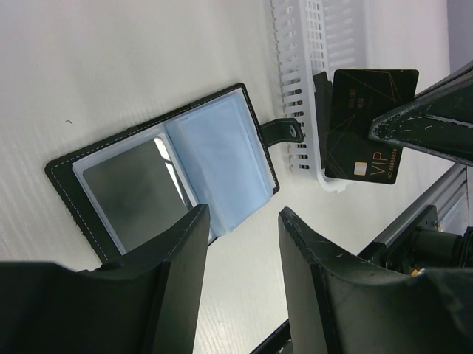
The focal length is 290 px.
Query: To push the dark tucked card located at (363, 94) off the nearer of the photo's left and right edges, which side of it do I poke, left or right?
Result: left
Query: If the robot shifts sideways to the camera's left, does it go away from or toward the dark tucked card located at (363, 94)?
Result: away from
